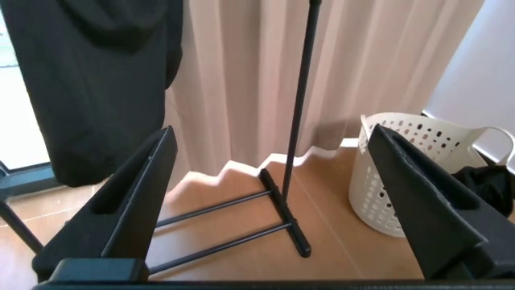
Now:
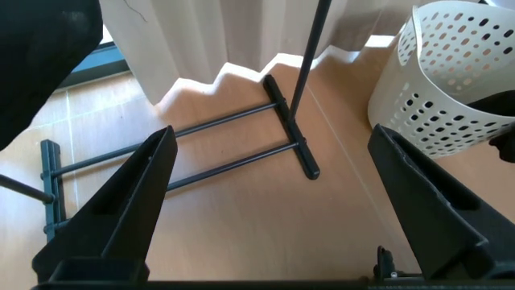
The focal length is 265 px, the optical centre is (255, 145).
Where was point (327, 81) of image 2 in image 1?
[313, 174]
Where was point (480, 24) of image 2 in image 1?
[418, 128]
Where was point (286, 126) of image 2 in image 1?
[279, 209]
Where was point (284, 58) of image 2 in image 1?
[276, 157]
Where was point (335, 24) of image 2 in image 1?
[314, 130]
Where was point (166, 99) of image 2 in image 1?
[177, 189]
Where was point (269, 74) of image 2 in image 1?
[265, 168]
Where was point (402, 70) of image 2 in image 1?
[363, 158]
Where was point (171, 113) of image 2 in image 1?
[180, 200]
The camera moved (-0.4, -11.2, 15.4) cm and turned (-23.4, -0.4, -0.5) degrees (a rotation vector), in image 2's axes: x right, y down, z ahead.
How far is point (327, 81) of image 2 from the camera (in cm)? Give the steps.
Same point in image 1: (313, 174)
Lens distortion: small
Without the rotation = (313, 174) rotated by (23.4, 0.4, 0.5) degrees = (318, 64)
Shift in y = 64 − 81 = -17 px
Pixels from centre = 64 − 145 = -81 px
Depth = (focal length × move down − pixels from centre × move ahead) ÷ shift = (265 × (-11.2) − (-81) × 15.4) ÷ (-17) = (-2968 − (-1247.4)) ÷ (-17) = -1720.6 ÷ (-17) = 101.2 cm
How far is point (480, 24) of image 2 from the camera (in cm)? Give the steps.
Same point in image 1: (418, 128)
Lens distortion: small
Without the rotation = (418, 128) rotated by (23.4, 0.4, 0.5) degrees = (441, 11)
Shift in x = 441 − 480 = -39 px
Pixels from centre = 441 − 255 = 186 px
Depth = (focal length × move right − pixels from centre × move ahead) ÷ shift = (265 × (-0.4) − 186 × 15.4) ÷ (-39) = (-106 − 2864.4) ÷ (-39) = -2970.4 ÷ (-39) = 76.2 cm
